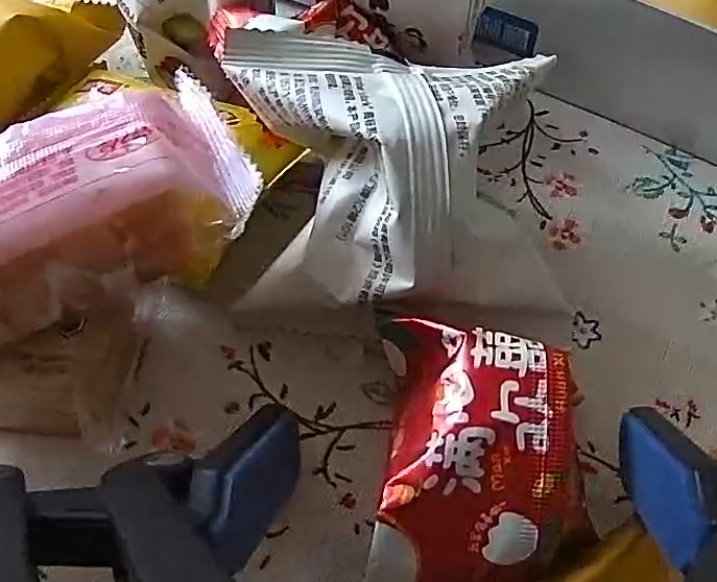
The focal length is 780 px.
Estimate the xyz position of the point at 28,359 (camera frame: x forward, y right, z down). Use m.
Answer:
(0.150, -0.068, 0.015)

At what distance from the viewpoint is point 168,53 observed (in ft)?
0.732

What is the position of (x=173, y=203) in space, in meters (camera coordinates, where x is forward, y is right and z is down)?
(0.145, -0.036, -0.016)

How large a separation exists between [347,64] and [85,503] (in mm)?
122

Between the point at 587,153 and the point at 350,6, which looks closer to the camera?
the point at 350,6

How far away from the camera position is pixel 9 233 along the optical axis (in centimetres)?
14.0

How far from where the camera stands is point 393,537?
13.7cm

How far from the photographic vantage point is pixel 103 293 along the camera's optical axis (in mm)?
150

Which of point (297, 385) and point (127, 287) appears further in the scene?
point (297, 385)

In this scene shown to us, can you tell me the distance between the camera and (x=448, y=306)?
0.165m

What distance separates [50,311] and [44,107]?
9.5cm

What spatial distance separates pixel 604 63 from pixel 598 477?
0.418ft

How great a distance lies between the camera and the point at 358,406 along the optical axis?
17.6cm

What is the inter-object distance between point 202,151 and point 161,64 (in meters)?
0.085

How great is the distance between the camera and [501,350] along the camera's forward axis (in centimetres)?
14.8

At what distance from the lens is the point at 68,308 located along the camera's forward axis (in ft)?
0.481

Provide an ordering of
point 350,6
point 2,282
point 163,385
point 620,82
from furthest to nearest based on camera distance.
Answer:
point 620,82 > point 350,6 > point 163,385 > point 2,282

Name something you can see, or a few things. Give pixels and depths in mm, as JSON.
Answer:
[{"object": "small red packet", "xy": [483, 474], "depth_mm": 138}]
